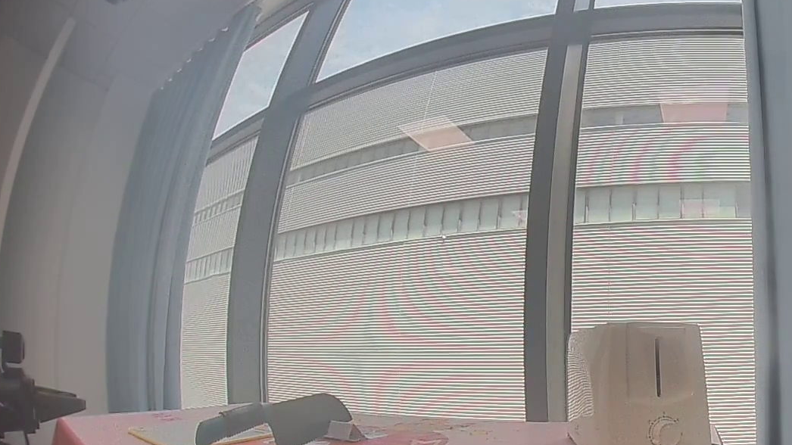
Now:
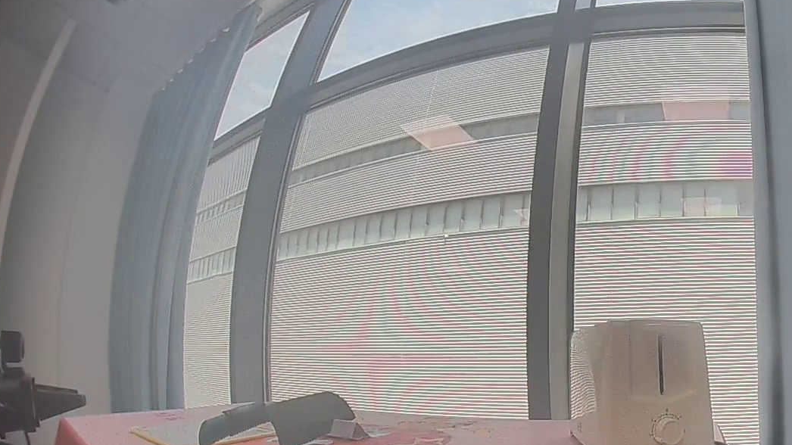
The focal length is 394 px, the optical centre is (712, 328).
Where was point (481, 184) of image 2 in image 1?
[479, 184]
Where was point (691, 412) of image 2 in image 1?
[688, 415]
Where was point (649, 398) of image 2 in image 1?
[646, 400]
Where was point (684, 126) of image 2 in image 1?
[683, 128]
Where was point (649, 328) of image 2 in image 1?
[646, 331]
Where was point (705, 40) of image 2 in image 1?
[703, 42]
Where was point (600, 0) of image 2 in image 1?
[599, 1]
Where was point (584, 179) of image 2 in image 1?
[582, 181]
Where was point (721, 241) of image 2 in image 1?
[719, 243]
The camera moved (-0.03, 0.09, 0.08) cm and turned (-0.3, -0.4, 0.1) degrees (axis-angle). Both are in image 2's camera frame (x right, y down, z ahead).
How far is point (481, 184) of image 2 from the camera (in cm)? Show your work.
Match in image 1: (479, 184)
Lens distortion: too large to triangulate
Depth by eye ≈ 108.6 cm
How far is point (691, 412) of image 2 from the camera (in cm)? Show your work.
Match in image 1: (688, 415)
Lens distortion: small
Corrected for the turn = (688, 415) rotated by (0.3, 0.4, -0.1) degrees = (691, 413)
Shift in y = 413 − 412 = 1 px, too small to triangulate
Depth by eye ≈ 44.6 cm
